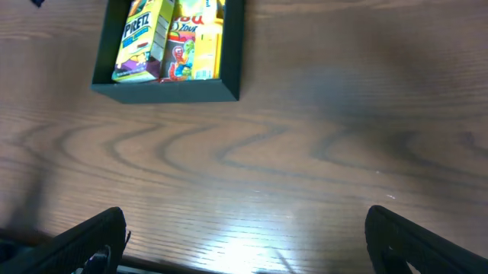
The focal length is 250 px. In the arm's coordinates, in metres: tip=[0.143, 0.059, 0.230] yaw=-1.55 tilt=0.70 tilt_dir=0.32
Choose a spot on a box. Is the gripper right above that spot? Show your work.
Box: at (212, 90)
Going straight down, the gripper lands at: (287, 204)
Gap right in the image: about -0.093 m
Gap up in the image: about 0.151 m
Image right, in the arm's axes = (cos(yaw), sin(yaw)) = (cos(-1.55), sin(-1.55)) = (0.021, -1.000)
Image up, in the arm's axes = (-sin(yaw), cos(yaw)) = (1.000, 0.021)
Move = gap right * image right + gap up * image up = -0.093 * (0.021, -1.000) + 0.151 * (1.000, 0.021) = (0.149, 0.096) m
Goal = tip + move = (0.143, 0.059) + (0.149, 0.096) = (0.292, 0.155) m
Length of the move = sqrt(0.149^2 + 0.096^2) = 0.177 m
Lined up (within 0.02 m)? 0.177 >= 0.02, so no
